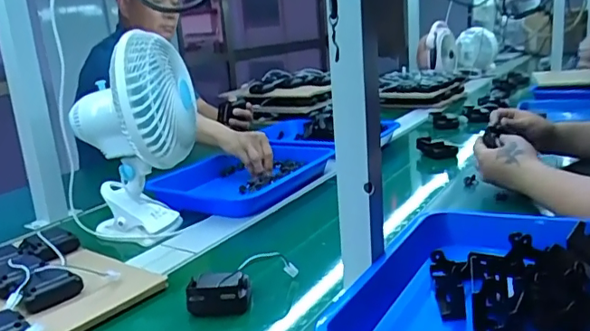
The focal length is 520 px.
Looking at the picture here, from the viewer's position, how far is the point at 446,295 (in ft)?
1.912

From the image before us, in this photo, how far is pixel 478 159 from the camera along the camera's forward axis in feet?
2.924

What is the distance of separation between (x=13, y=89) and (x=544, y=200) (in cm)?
91.5

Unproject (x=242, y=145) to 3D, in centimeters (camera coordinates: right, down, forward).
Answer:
(-11.3, -4.4, 111.5)

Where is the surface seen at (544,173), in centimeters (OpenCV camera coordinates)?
(39.0, 1.2, 81.5)

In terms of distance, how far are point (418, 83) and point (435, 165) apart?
2.518ft

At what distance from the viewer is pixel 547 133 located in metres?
0.951

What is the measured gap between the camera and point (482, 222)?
0.715 meters

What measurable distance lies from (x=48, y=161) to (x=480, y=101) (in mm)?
1261

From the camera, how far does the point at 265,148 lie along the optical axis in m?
1.121

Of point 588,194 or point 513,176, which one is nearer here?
point 588,194

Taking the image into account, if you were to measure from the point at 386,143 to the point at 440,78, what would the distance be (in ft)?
1.972

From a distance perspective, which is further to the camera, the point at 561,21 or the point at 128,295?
the point at 561,21

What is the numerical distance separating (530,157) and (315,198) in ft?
1.212

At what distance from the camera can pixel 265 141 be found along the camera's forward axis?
43.88 inches

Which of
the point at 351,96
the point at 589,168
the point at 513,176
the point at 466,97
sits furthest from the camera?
the point at 466,97

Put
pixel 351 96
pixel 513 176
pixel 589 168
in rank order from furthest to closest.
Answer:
pixel 589 168
pixel 513 176
pixel 351 96

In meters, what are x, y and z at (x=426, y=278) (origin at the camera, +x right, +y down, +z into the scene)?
(0.156, 0.134, 0.617)

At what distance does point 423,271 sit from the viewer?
62.1cm

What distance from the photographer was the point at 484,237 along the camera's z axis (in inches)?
28.17

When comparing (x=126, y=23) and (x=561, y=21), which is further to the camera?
(x=561, y=21)

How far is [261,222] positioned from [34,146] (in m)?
0.427

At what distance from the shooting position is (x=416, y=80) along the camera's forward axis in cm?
198.5
